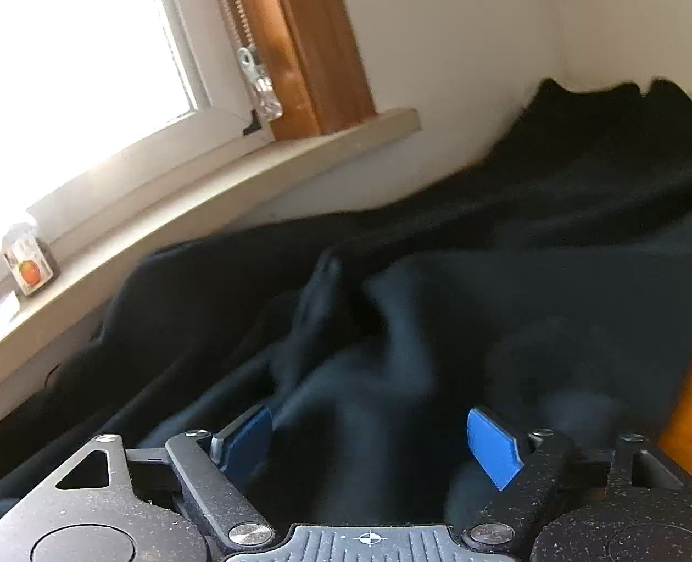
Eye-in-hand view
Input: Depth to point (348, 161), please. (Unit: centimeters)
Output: 42.0 centimeters
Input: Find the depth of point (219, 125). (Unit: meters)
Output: 0.424 meters
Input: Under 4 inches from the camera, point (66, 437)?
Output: No
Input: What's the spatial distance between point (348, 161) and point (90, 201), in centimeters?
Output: 27.2 centimeters
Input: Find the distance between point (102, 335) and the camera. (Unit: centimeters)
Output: 23.9 centimeters
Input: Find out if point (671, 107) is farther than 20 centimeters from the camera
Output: Yes
